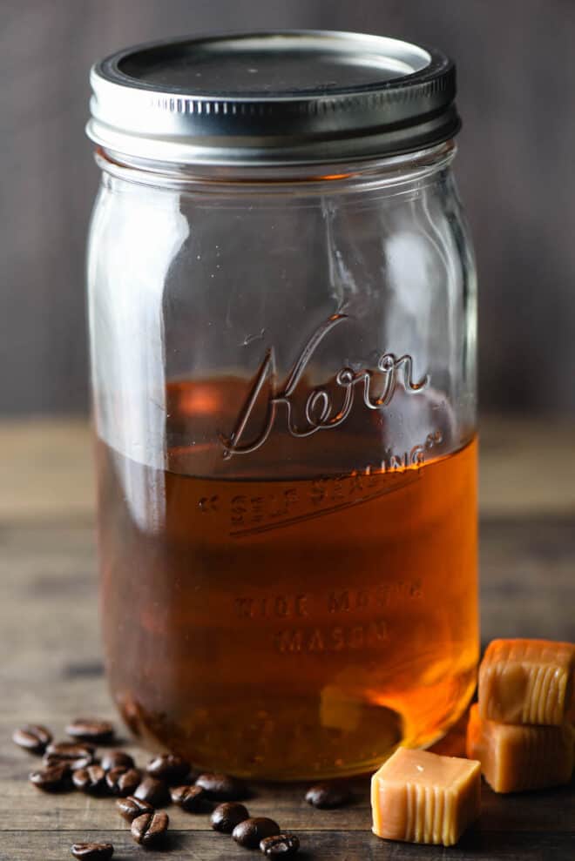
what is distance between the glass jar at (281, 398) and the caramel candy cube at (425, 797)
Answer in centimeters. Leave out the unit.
9.7

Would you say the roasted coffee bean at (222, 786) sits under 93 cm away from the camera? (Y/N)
Y

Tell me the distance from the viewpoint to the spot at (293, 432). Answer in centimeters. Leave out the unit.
47.4

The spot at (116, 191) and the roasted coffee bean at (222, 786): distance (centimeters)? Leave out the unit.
14.4

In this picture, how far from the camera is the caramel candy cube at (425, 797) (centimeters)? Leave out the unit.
46.4

